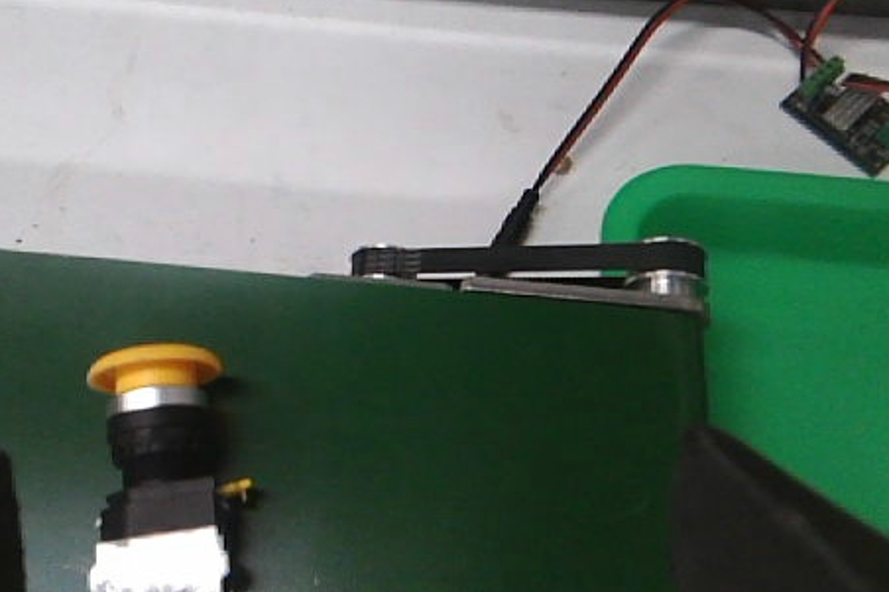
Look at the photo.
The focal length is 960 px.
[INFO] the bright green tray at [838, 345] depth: 0.37 m
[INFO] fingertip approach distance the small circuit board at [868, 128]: 0.29 m
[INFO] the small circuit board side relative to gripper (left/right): Right
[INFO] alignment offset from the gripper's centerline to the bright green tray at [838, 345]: 0.19 m to the right / 0.09 m down
